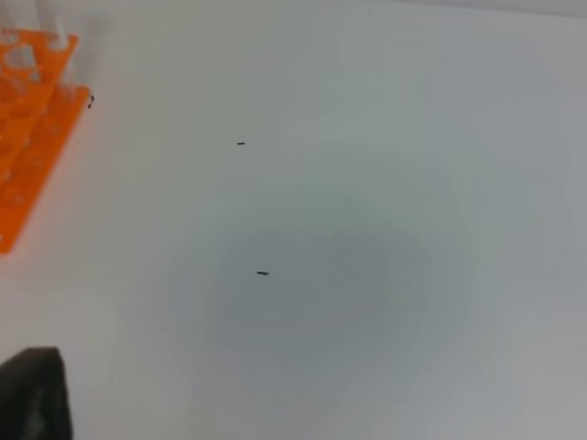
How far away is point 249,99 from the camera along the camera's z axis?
0.582 m

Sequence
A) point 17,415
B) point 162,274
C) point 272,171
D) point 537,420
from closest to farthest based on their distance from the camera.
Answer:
point 17,415 → point 537,420 → point 162,274 → point 272,171

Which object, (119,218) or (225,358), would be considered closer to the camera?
(225,358)

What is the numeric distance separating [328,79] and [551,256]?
0.231m

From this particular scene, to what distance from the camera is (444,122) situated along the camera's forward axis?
1.884 ft

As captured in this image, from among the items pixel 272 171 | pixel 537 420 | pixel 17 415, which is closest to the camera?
pixel 17 415

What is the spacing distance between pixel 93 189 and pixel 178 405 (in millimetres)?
177

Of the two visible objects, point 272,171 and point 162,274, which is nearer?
point 162,274

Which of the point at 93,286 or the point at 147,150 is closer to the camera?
the point at 93,286

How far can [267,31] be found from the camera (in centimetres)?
64.1

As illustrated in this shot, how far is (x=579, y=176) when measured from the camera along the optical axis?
1.773 ft

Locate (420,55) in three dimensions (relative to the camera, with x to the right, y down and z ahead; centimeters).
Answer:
(11.0, -14.2, 62.8)

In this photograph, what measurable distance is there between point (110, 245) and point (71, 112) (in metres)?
0.127

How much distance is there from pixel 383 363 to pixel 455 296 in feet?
0.232

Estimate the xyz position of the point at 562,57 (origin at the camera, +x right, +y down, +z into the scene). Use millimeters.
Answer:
(235, -143, 636)

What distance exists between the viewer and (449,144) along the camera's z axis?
55.7cm

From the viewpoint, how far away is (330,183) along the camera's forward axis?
0.526 metres

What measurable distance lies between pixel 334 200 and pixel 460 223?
8.9 cm

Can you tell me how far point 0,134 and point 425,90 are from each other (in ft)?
1.058

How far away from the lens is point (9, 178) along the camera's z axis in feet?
1.647

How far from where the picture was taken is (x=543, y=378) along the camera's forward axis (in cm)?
43.1

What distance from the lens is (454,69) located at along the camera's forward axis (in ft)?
2.031

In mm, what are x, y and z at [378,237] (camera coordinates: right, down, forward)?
(58, 12, 496)
